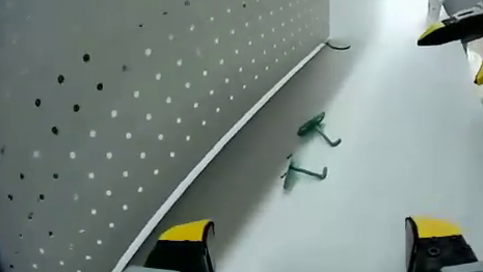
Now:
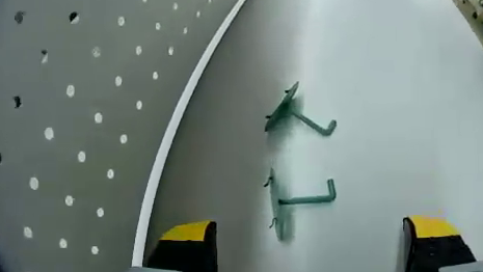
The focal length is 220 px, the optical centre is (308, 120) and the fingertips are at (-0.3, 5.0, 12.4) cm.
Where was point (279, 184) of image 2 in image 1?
[295, 161]
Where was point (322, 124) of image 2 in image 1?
[332, 139]
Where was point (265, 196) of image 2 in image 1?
[284, 165]
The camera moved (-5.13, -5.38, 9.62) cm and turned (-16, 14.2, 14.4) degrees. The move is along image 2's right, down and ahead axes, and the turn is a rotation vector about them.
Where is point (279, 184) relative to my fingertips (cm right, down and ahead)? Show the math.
Match in image 1: (295, 161)
Lens distortion: small
With the camera's turn undone = (295, 161) rotated by (16, -14.2, -14.4) degrees = (242, 109)
Parallax in y = 109 - 184 = -75 px
Pixels from centre = 109 - 120 = -11 px
Depth = (focal length · move down - pixels from centre · move ahead) / parallax = (220 · (-5.38) - (-11) · 9.62) / (-75) = (-1183.6 - (-105.82)) / (-75) = -1077.78 / (-75) = 14.4 cm
Right of the camera = (x - centre x) · depth / focal length = (279 - 308) · 14.4 / 220 = -1.9 cm
Down from the camera = (y - centre y) · depth / focal length = (184 - 120) · 14.4 / 220 = 4.2 cm
Offset = (right, down, depth) - fingertips = (-1.9, 4.2, 14.4) - (-0.3, 5.0, 12.4) = (-1.6, -0.8, 2.0) cm
Between the fingers? no
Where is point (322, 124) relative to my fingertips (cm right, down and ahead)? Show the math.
Match in image 1: (332, 139)
Lens distortion: small
With the camera's turn undone = (332, 139) rotated by (16, -14.2, -14.4) degrees = (274, 78)
Parallax in x = 274 - 322 = -48 px
Pixels from centre = 274 - 308 = -34 px
Depth = (focal length · move right - pixels from centre · move ahead) / parallax = (220 · (-5.13) - (-34) · 9.62) / (-48) = (-1128.6 - (-327.08)) / (-48) = -801.52 / (-48) = 16.7 cm
Right of the camera = (x - centre x) · depth / focal length = (322 - 308) · 16.7 / 220 = 1.1 cm
Down from the camera = (y - centre y) · depth / focal length = (124 - 120) · 16.7 / 220 = 0.3 cm
Offset = (right, down, depth) - fingertips = (1.1, 0.3, 16.7) - (-0.3, 5.0, 12.4) = (1.4, -4.7, 4.3) cm
Between the fingers? no
